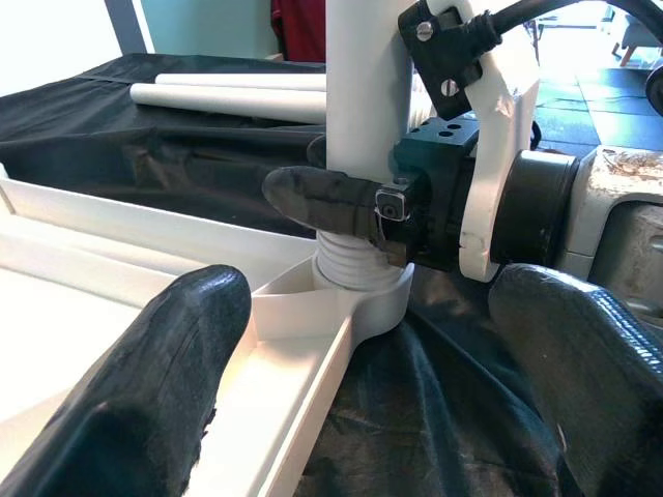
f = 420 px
farther from camera: pixel column 257, row 261 or pixel column 115, row 48?
=> pixel column 115, row 48
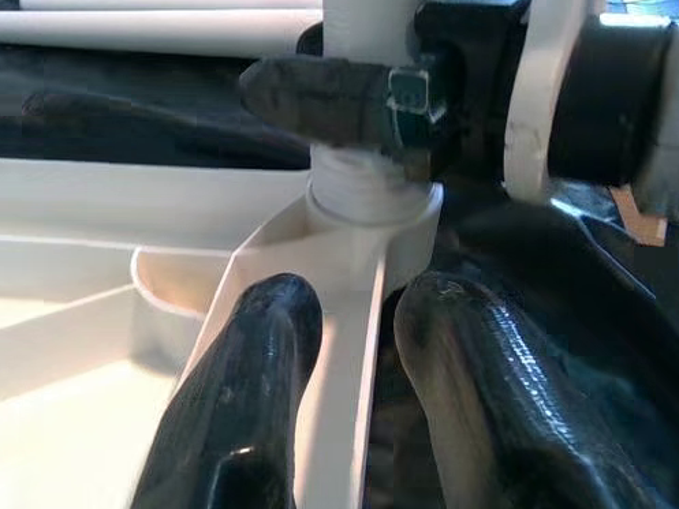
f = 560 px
farther from camera: pixel column 282, row 345 or pixel column 463, row 150?
=> pixel column 463, row 150
